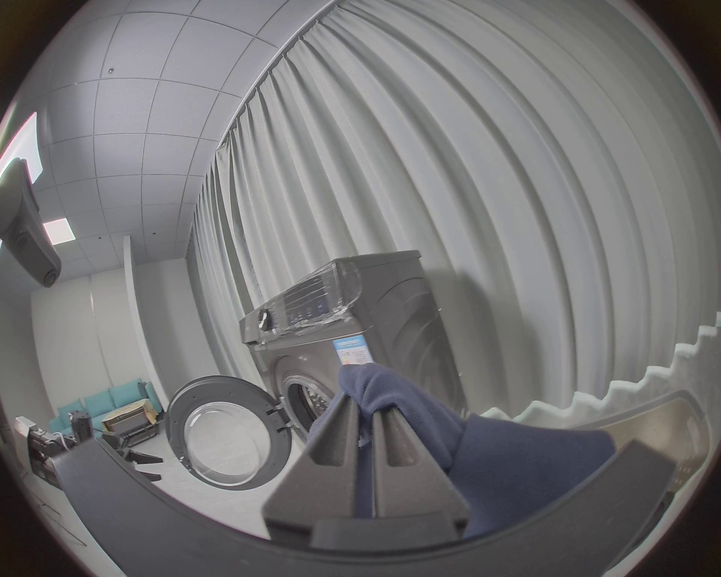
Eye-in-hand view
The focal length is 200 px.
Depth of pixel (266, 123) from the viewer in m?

1.140 metres

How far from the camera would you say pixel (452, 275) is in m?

0.725 metres

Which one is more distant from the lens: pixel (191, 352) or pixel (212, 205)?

Pixel (191, 352)

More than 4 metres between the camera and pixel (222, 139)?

No

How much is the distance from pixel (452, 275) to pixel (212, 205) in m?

2.387 metres

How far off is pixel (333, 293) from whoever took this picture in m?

0.316 metres

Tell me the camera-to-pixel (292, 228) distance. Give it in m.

1.181 metres

